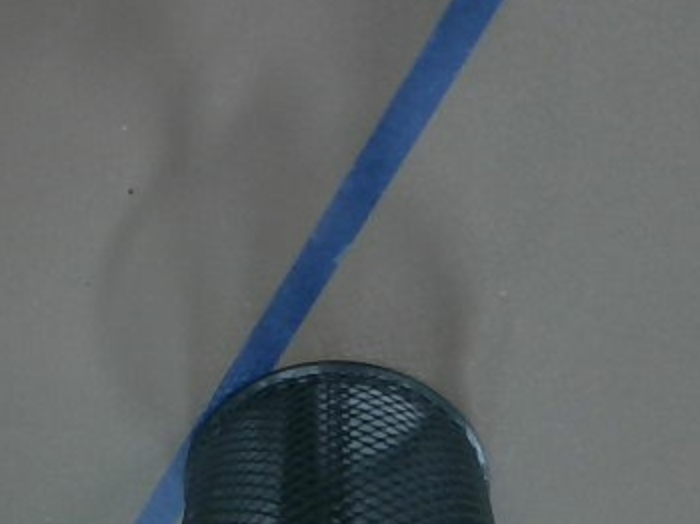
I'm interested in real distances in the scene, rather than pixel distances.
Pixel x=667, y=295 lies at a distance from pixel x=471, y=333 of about 49 mm.
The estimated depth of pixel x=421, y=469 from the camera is 222 mm.
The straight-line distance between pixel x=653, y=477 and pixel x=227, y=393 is 118 mm.
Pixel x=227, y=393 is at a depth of 246 mm.
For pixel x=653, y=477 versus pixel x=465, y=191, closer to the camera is pixel x=465, y=191.
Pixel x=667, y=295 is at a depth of 237 mm.
